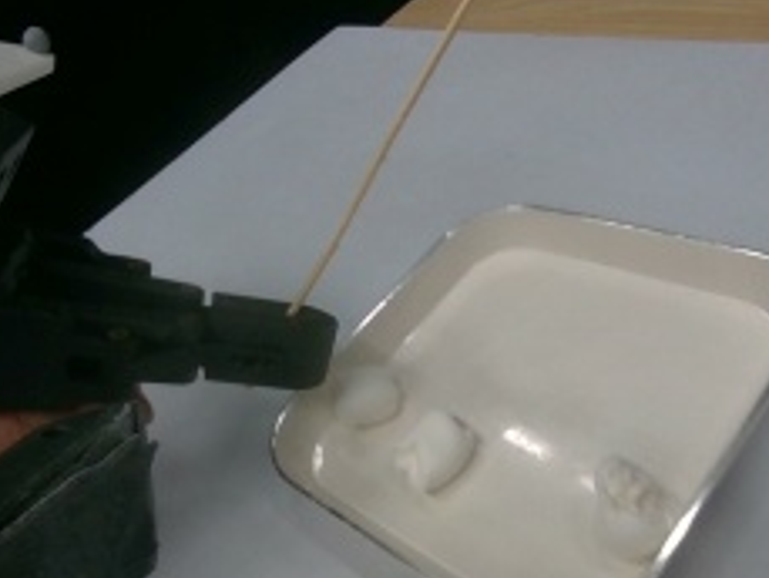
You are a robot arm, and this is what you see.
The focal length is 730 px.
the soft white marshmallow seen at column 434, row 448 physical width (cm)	2.7
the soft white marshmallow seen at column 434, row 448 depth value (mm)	242
